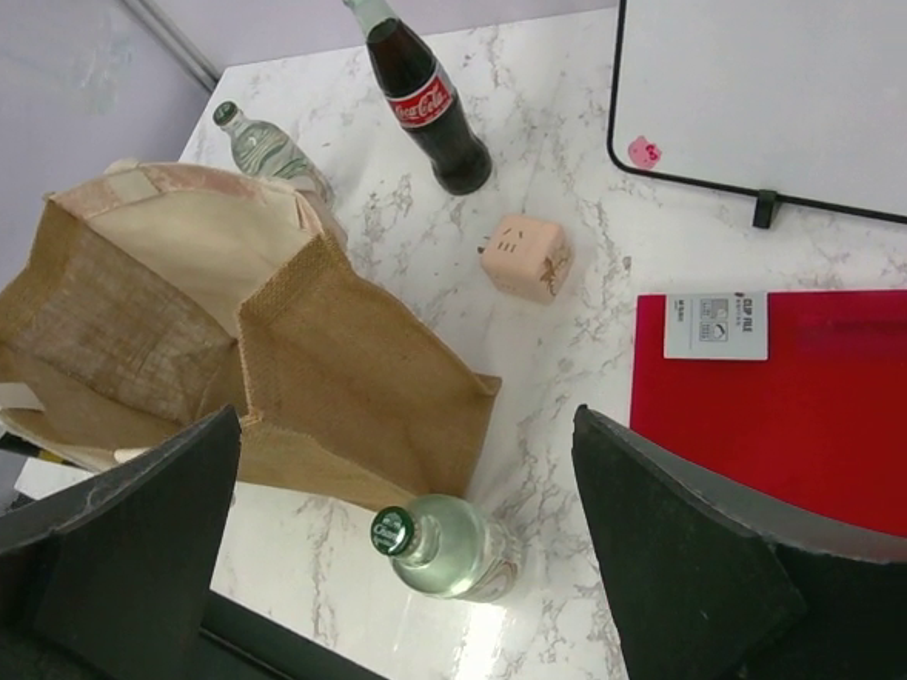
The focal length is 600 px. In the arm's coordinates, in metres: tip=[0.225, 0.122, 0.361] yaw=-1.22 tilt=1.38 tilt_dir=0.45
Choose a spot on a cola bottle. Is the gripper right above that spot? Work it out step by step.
Cola bottle: at (416, 85)
Spot straight below the gripper: (624, 574)
Offset right in the picture ~ -0.085 m
Offset up in the picture ~ 0.385 m
Picture right, in the arm's axes = (cos(yaw), sin(yaw)) = (cos(-1.22), sin(-1.22)) = (0.344, -0.939)
Picture up, in the arm's axes = (-sin(yaw), cos(yaw)) = (0.939, 0.344)
Move = offset right * picture right + offset up * picture up = -0.085 * (0.344, -0.939) + 0.385 * (0.939, 0.344) = (0.332, 0.212) m
Target = tip + move = (0.225, 0.122) + (0.332, 0.212) = (0.557, 0.334) m
Distance to move = sqrt(0.332**2 + 0.212**2) = 0.394 m
Lined up (within 0.02 m)? 0.394 >= 0.02, so no
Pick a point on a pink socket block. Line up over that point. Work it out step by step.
Pink socket block: at (528, 253)
Spot straight below the gripper: (624, 574)
Offset right in the picture ~ -0.027 m
Offset up in the picture ~ 0.249 m
Picture right, in the arm's axes = (cos(yaw), sin(yaw)) = (cos(-1.22), sin(-1.22)) = (0.344, -0.939)
Picture up, in the arm's axes = (-sin(yaw), cos(yaw)) = (0.939, 0.344)
Move = offset right * picture right + offset up * picture up = -0.027 * (0.344, -0.939) + 0.249 * (0.939, 0.344) = (0.225, 0.111) m
Target = tip + move = (0.225, 0.122) + (0.225, 0.111) = (0.450, 0.233) m
Distance to move = sqrt(0.225**2 + 0.111**2) = 0.251 m
Lined up before the move (within 0.02 m)? 0.251 >= 0.02, so no
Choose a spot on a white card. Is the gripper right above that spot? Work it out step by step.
White card: at (707, 326)
Spot straight below the gripper: (624, 574)
Offset right in the picture ~ 0.093 m
Offset up in the picture ~ 0.172 m
Picture right, in the arm's axes = (cos(yaw), sin(yaw)) = (cos(-1.22), sin(-1.22)) = (0.344, -0.939)
Picture up, in the arm's axes = (-sin(yaw), cos(yaw)) = (0.939, 0.344)
Move = offset right * picture right + offset up * picture up = 0.093 * (0.344, -0.939) + 0.172 * (0.939, 0.344) = (0.193, -0.028) m
Target = tip + move = (0.225, 0.122) + (0.193, -0.028) = (0.418, 0.094) m
Distance to move = sqrt(0.193**2 + (-0.028)**2) = 0.195 m
Lined up (within 0.02 m)? 0.195 >= 0.02, so no
